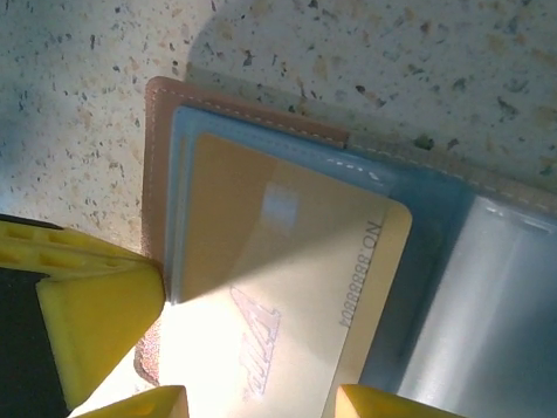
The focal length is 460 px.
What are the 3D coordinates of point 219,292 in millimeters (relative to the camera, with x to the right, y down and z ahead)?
(-15, 21, 117)

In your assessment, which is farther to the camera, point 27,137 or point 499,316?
point 27,137

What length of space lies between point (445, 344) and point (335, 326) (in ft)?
0.074

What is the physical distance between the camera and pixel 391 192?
0.086 meters

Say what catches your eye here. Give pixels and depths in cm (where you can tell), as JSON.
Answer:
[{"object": "tan-orange card", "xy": [276, 281], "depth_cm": 10.5}, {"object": "clear window pocket", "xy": [534, 327]}, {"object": "card holder", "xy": [156, 128], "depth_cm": 13.3}]

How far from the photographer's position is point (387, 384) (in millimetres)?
98

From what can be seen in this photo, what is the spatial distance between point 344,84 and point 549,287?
0.054 m

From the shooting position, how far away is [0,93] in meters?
0.176

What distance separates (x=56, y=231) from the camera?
0.439 ft

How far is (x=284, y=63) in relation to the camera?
0.105 meters

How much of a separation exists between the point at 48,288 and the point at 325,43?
3.15 inches

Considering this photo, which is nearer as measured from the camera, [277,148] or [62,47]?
[277,148]

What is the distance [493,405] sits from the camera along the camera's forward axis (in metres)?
0.085

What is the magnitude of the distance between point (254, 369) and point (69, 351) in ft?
0.149

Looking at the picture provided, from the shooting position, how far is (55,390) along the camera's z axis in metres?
0.103

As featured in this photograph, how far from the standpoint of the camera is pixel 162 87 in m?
0.128

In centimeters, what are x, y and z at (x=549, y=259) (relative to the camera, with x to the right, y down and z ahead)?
(4.3, 0.8, 7.5)

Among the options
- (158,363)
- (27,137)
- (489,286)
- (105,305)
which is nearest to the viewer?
(489,286)
